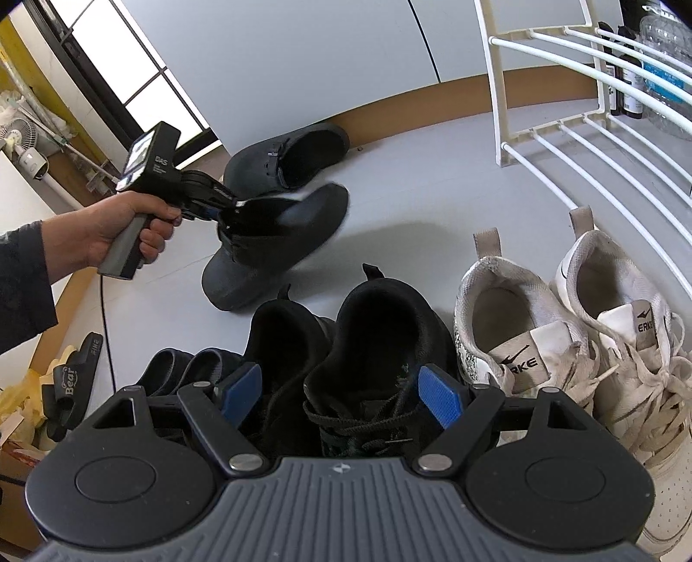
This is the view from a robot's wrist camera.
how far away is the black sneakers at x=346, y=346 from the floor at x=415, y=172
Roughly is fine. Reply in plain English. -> That's roughly 14 inches.
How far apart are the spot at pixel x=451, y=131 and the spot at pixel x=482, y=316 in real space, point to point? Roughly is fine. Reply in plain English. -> Roughly 18 inches.
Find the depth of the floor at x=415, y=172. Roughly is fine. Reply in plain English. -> It's about 20 inches away.
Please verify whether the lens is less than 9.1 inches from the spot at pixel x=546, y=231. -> No
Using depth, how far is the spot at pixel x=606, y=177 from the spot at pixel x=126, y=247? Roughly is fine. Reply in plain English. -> Roughly 25 inches.
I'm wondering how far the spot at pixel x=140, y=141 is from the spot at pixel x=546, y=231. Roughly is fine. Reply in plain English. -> Looks like 20 inches.
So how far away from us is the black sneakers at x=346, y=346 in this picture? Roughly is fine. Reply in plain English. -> Around 11 inches.
